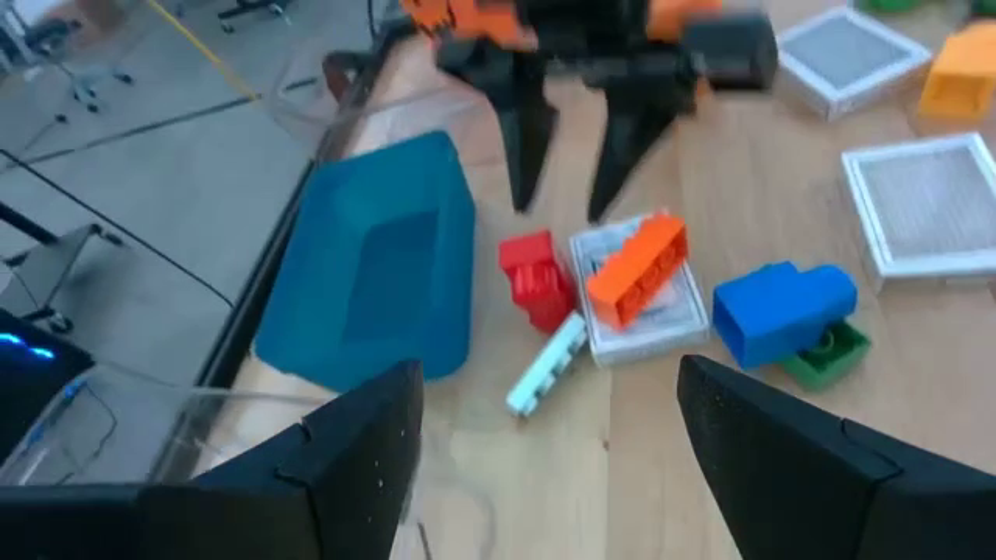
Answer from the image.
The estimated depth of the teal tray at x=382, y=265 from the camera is 41.9 centimeters.
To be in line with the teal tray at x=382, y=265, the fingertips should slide 11.1 centimeters left.
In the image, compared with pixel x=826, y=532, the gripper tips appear higher.
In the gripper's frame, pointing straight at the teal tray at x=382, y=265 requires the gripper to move down.
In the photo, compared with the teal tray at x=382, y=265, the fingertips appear lower.
